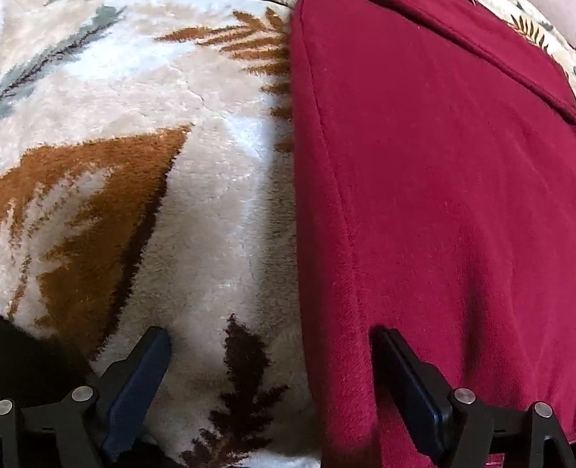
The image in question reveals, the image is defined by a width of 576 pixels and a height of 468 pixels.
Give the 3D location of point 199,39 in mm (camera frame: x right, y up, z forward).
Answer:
(-48, 112, 145)

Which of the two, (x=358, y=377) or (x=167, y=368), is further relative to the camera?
(x=167, y=368)

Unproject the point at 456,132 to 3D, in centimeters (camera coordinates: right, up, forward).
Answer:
(9.8, 6.0, 15.3)

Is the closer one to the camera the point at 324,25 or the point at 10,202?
the point at 10,202

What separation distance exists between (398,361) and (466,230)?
7.8 centimetres

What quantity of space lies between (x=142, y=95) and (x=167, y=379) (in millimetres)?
129

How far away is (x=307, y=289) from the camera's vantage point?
0.331 feet

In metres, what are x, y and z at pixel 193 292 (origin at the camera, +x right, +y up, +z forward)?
(-0.035, -0.022, 0.110)

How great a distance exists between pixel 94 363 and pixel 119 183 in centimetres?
7.4

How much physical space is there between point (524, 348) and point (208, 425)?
16.0 cm

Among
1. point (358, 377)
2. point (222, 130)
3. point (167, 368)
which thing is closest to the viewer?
point (358, 377)

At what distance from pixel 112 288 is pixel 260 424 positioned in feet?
0.271

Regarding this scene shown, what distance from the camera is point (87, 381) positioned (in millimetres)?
97

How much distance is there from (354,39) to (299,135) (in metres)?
0.095

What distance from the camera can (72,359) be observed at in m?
0.096

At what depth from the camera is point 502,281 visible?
0.125 m

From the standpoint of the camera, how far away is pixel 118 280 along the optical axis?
4.09 inches

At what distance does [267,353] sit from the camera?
0.111m

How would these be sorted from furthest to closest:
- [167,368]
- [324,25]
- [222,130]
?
1. [324,25]
2. [222,130]
3. [167,368]

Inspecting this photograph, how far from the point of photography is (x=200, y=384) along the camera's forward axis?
0.108 meters

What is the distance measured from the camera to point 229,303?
112 mm

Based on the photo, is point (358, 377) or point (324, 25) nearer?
point (358, 377)

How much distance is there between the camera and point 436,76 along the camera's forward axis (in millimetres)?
167
